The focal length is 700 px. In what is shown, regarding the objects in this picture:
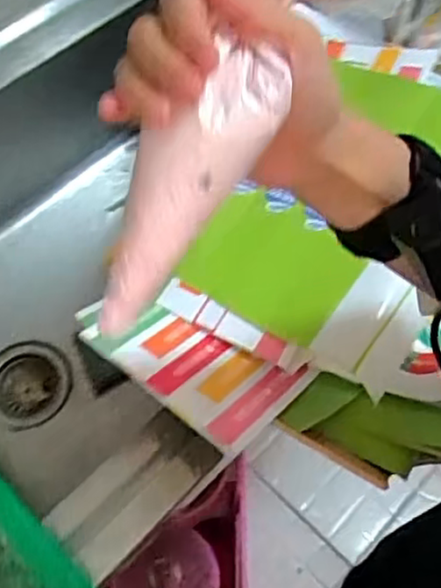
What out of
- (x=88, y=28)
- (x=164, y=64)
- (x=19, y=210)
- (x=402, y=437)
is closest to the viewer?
(x=164, y=64)

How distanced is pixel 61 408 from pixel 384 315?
0.45 meters

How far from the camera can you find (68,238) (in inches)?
38.27

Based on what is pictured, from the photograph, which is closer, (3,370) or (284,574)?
(3,370)

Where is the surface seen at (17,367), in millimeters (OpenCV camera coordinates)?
(-253, 91, 865)

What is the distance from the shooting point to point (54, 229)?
96.4 cm

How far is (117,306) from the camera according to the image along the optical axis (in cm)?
32.3

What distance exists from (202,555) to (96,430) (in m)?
0.33

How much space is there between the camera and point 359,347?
0.58 meters

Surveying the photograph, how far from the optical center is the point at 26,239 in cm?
95.3

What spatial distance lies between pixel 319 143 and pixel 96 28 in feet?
1.95

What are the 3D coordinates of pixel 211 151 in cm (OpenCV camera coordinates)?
(-0.4, -6.2, 30.4)

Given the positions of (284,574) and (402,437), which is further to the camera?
(284,574)

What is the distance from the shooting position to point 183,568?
1.06 metres

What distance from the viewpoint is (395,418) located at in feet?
1.86

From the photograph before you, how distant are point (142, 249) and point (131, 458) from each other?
309mm

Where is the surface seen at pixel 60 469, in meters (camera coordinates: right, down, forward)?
(-0.191, 0.208, 0.842)

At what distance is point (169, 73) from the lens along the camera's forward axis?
29.0 cm

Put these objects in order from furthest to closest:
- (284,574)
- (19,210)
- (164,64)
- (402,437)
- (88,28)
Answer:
(284,574) > (19,210) > (88,28) > (402,437) > (164,64)

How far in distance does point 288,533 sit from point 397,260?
1.01m

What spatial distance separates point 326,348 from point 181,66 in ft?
1.13

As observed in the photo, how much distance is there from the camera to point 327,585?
4.152ft

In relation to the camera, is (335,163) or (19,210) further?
(19,210)
